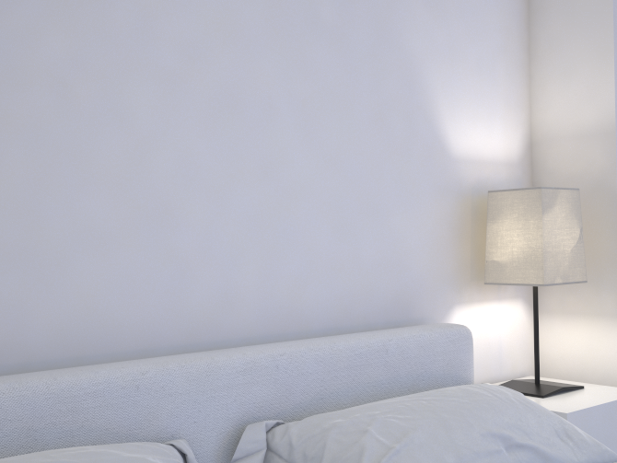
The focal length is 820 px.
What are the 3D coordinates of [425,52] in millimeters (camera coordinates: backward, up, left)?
(-2329, 510, -335)

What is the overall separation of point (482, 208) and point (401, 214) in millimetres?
349

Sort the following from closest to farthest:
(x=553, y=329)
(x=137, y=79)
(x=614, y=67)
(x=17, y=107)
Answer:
(x=17, y=107), (x=137, y=79), (x=614, y=67), (x=553, y=329)

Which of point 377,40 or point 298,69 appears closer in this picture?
point 298,69

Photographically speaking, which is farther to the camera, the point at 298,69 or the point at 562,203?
the point at 562,203

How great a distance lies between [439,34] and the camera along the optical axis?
7.77 ft

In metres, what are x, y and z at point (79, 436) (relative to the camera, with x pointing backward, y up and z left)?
(-1.48, -0.37, 0.41)

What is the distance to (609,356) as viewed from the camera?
2416mm

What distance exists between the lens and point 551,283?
222 cm

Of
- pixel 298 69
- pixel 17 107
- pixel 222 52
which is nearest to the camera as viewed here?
pixel 17 107

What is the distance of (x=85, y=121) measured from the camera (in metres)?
1.69

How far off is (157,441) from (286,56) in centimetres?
97

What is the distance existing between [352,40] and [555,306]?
108cm

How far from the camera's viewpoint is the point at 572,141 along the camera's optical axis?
98.9 inches

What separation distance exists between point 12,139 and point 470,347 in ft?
4.11

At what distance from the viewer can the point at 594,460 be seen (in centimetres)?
181

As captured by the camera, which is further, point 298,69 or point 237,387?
point 298,69

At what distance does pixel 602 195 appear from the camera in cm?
243

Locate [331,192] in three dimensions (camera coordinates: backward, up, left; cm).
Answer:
(-210, 10, -6)

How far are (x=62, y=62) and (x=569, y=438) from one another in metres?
1.37

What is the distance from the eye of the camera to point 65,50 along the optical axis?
1.67 metres

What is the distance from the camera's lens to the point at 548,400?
218cm

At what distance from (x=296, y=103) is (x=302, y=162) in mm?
146
